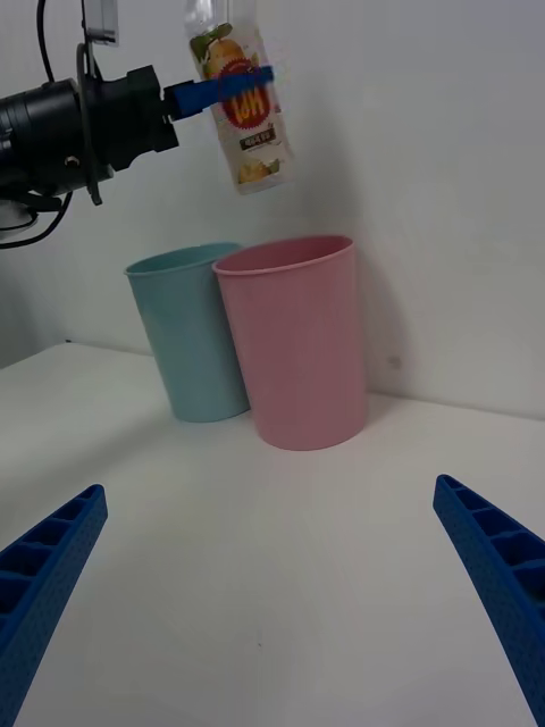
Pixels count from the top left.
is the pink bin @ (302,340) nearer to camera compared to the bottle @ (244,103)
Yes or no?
no
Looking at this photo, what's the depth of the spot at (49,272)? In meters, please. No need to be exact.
about 1.05 meters
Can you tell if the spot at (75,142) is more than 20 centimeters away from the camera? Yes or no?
yes
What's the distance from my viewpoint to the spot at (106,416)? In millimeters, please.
about 708 millimeters
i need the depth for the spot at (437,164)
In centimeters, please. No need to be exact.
about 46 centimeters
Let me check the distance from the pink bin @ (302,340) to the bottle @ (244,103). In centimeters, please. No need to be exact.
about 22 centimeters
